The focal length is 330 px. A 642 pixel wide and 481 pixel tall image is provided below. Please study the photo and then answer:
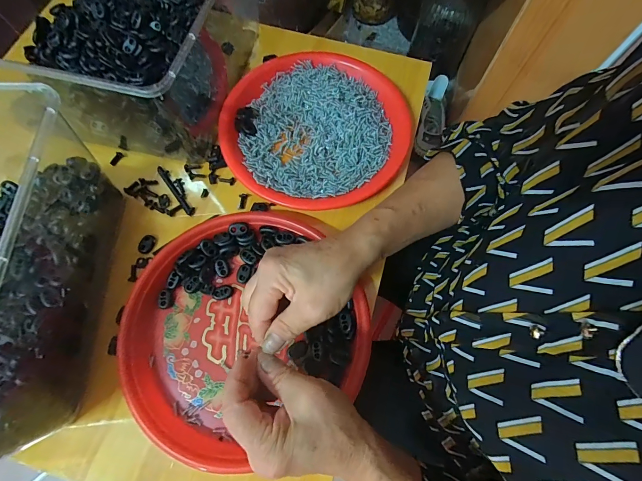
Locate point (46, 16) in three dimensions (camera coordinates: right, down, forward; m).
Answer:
(-0.363, -0.296, 0.432)

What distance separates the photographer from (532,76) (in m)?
0.683

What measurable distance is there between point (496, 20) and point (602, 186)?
91.3 centimetres

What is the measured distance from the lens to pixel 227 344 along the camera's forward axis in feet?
1.100

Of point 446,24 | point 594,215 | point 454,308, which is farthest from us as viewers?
point 446,24

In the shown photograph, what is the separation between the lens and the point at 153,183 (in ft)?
1.316

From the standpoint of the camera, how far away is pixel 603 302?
0.588 ft

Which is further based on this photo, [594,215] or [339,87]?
[339,87]

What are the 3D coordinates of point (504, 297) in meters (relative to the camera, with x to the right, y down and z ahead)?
(0.126, 0.039, 0.225)

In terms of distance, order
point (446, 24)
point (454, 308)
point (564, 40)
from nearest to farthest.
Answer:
point (454, 308) → point (564, 40) → point (446, 24)

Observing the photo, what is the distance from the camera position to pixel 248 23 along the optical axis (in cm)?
47.7

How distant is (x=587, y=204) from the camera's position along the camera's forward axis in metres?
0.182

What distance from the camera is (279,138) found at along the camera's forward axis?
0.415 meters

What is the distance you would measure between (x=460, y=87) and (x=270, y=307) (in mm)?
1105

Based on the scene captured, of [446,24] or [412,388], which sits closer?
[412,388]

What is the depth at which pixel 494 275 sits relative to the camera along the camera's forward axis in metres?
0.230

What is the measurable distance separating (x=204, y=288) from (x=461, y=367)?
0.256 m

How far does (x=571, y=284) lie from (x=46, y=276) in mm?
405

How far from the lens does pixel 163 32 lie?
404mm

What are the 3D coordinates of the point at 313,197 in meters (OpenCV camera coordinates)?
(-0.008, -0.049, 0.377)

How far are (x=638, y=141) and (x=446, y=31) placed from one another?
990mm

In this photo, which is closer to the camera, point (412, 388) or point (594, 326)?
point (594, 326)

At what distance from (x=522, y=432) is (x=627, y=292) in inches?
3.84
